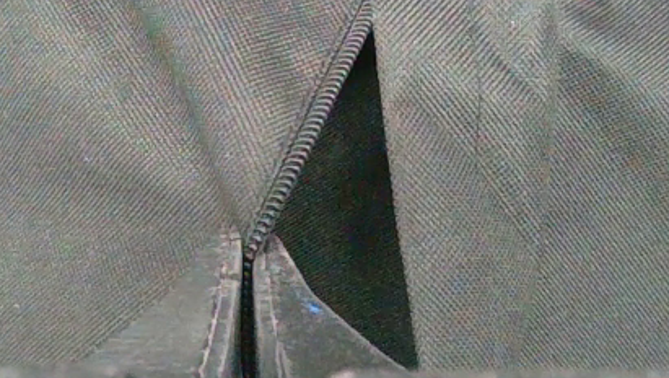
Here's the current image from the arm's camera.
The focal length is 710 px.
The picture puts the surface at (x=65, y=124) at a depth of 8.1 in.
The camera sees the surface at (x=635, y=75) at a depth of 8.7 in.
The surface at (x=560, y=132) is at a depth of 8.9 in.
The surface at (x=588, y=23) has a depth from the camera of 8.8 in.
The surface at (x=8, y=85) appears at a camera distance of 8.2 in.
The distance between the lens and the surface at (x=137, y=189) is 7.9 in.
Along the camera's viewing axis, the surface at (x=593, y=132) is 8.9 in out.
